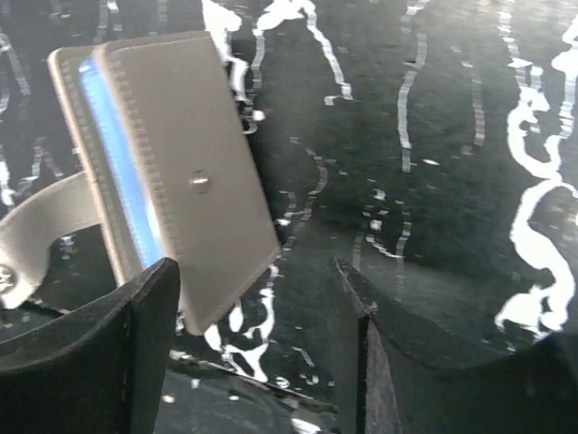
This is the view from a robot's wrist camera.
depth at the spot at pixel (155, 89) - 0.162 m
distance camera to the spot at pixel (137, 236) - 0.162 m
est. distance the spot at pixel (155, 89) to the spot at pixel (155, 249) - 0.056 m
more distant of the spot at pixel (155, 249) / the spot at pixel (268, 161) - The spot at pixel (268, 161)
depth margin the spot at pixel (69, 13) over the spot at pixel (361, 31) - 0.052 m
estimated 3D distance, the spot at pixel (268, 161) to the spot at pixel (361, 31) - 0.070 m
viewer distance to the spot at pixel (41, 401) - 0.059 m
